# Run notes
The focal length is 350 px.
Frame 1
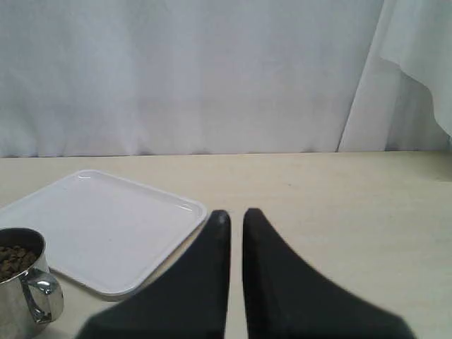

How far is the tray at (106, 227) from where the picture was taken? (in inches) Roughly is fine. 19 inches
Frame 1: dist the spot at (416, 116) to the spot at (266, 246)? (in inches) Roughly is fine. 30 inches
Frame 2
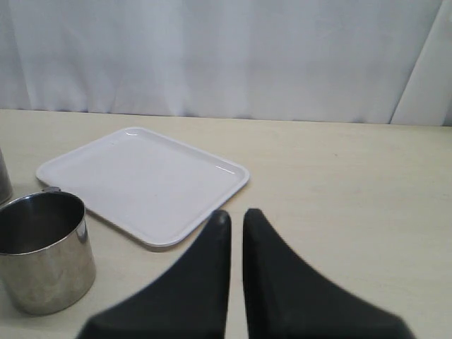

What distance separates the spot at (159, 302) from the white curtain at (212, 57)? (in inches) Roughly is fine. 24 inches
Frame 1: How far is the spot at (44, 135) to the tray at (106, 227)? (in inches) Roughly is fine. 12 inches
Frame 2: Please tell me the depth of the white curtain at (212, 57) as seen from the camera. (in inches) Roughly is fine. 25 inches
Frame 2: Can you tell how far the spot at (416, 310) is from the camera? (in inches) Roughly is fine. 13 inches
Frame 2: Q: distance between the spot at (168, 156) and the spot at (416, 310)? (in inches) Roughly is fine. 15 inches
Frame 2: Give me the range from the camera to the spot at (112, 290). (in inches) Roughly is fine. 13 inches
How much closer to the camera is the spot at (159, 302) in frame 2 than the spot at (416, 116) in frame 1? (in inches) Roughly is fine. 26 inches
